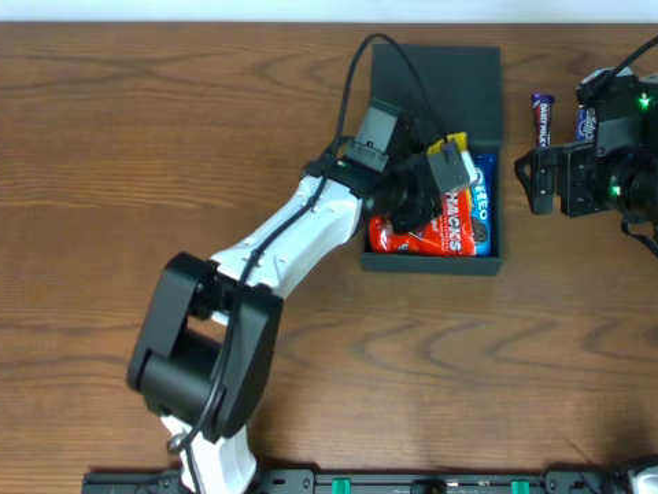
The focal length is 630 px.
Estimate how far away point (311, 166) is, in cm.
63.1
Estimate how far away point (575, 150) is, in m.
0.572
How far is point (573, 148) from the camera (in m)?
0.578
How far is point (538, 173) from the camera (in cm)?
59.0
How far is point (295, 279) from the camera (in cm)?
54.7
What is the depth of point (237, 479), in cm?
65.5
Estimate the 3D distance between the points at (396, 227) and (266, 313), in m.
0.370
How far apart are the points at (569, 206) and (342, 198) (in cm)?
21.6
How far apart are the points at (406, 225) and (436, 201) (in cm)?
5.0
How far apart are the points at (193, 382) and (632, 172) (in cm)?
39.8
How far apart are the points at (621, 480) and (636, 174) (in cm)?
36.5
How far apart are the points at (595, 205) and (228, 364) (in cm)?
36.3
